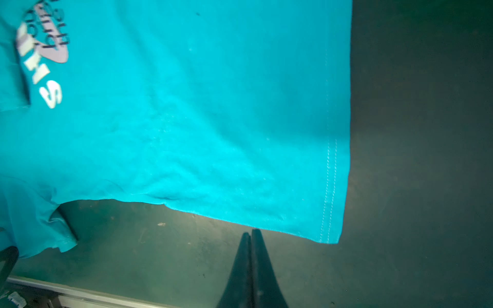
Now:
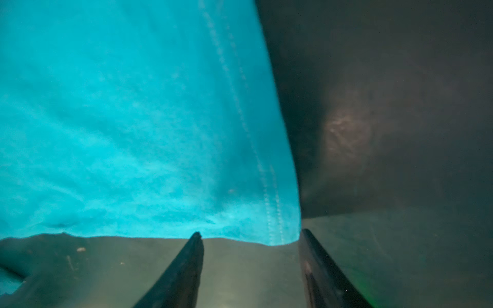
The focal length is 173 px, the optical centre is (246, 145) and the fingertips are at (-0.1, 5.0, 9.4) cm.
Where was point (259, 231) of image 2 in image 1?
[313, 231]
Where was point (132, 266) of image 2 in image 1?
[196, 247]
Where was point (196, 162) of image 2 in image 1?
[288, 177]
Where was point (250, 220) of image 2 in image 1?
[309, 222]
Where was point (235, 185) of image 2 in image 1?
[307, 196]
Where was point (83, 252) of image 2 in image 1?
[161, 227]
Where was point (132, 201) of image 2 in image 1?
[233, 192]
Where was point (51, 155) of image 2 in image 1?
[194, 151]
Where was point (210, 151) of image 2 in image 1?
[300, 172]
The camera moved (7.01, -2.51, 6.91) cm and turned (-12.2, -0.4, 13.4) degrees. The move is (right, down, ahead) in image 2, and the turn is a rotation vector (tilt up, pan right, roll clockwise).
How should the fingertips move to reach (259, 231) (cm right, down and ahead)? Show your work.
In image 1: (313, 231)
Lens distortion: small
Corrected for the turn = (313, 231) rotated by (12.2, 0.4, -13.4) degrees = (323, 173)
Disparity in x = 323 - 259 = 64 px
Pixels from centre = 323 - 246 = 77 px
Depth = (focal length * move right - pixels from centre * move ahead) / disparity = (173 * 7.01 - 77 * 6.91) / 64 = (1212.73 - 532.07) / 64 = 680.66 / 64 = 10.6 cm
Right of the camera ~ 0.8 cm
Down from the camera ~ 5.0 cm
From the fingertips = (right, down, depth) - fingertips = (0.8, 5.0, 10.6) - (-0.1, 5.0, 9.4) = (0.9, 0.0, 1.2) cm
Between the fingers? maybe
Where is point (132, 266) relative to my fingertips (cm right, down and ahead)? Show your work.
In image 1: (196, 247)
Lens distortion: small
Corrected for the turn = (196, 247) rotated by (12.2, 0.4, -13.4) degrees = (221, 210)
Disparity in x = 221 - 132 = 89 px
Pixels from centre = 221 - 246 = -25 px
Depth = (focal length * move right - pixels from centre * move ahead) / disparity = (173 * 7.01 - (-25) * 6.91) / 89 = (1212.73 - (-172.75)) / 89 = 1385.48 / 89 = 15.6 cm
Right of the camera ~ -10.4 cm
Down from the camera ~ 10.3 cm
From the fingertips = (right, down, depth) - fingertips = (-10.4, 10.3, 15.6) - (-0.1, 5.0, 9.4) = (-10.3, 5.3, 6.2) cm
Between the fingers? no
